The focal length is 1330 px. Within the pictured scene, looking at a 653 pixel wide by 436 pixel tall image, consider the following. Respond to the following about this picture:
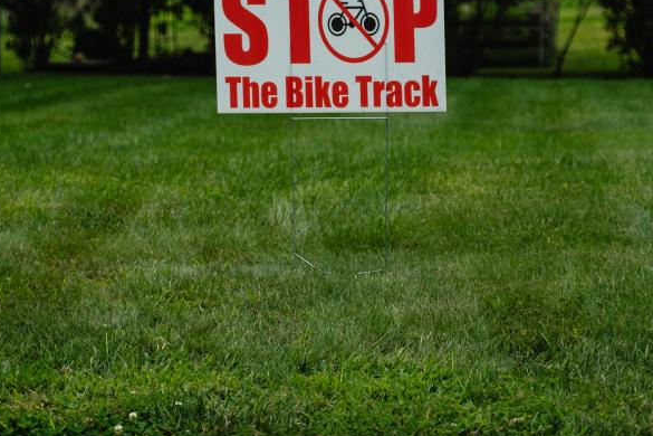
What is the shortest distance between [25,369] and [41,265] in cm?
138

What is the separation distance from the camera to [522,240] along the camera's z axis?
20.2ft

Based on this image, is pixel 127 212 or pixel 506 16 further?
pixel 506 16

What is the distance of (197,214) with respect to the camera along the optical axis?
22.2ft

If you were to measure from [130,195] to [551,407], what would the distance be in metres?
3.79

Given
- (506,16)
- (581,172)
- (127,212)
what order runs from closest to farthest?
(127,212) → (581,172) → (506,16)

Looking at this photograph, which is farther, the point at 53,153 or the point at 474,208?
the point at 53,153

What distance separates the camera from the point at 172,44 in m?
21.3

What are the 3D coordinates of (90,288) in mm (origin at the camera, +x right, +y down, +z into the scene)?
(-928, 279, 5281)

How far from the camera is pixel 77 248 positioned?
19.7 ft

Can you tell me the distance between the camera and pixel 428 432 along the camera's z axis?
3.87m

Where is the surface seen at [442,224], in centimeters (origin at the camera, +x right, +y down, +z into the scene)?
(57, 3, 651)

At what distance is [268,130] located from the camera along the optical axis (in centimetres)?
1031

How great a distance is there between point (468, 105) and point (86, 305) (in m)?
7.83

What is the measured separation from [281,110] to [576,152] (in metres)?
3.85

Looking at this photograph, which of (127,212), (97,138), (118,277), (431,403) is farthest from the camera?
(97,138)

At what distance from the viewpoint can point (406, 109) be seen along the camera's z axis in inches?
217

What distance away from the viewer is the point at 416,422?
3.92m

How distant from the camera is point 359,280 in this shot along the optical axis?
5464 mm

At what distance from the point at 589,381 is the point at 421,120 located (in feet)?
23.0

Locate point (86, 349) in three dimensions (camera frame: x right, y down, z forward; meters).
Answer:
(-0.81, 0.44, 4.54)

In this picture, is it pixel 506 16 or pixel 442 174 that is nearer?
pixel 442 174

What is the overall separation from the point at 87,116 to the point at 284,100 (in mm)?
6033
